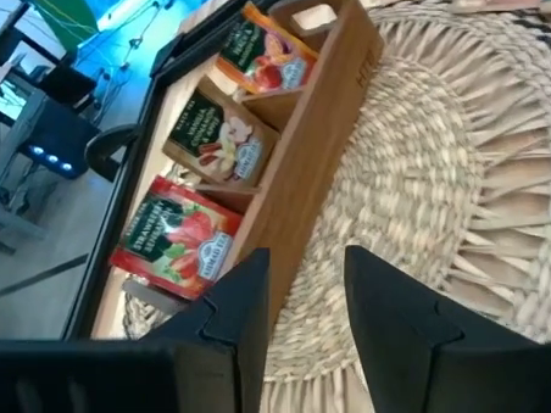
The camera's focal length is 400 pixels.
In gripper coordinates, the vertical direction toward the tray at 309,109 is up.
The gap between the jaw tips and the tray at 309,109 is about 158 millimetres.
